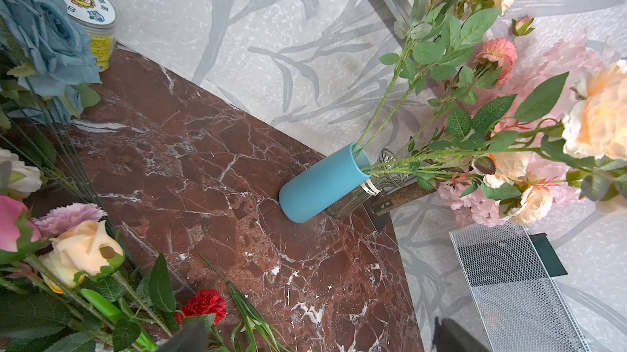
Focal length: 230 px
[request] If image x increased to the left instead, would the x of the blue vase near [318, 187] minus the x of the pink flower near [62, 219] be positive or negative? Answer in JSON.
[reply] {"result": "negative"}
[request] Would the camera flash's light be weaker by the time it reached the pink flower near [62, 219] than at the blue vase near [318, 187]? Answer in JSON.
[reply] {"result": "no"}
[request] If the photo were rotated a quarter turn clockwise, would the pink flower near [62, 219] end up nearer the top or bottom? Answer in JSON.
[reply] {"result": "top"}
[request] First claim: the pink flower near [62, 219] is not nearer the camera than the blue vase near [318, 187]. Second claim: the blue vase near [318, 187] is not nearer the camera than the pink flower near [62, 219]. Which is accurate, the first claim or the second claim? Answer in JSON.
[reply] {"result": "the second claim"}
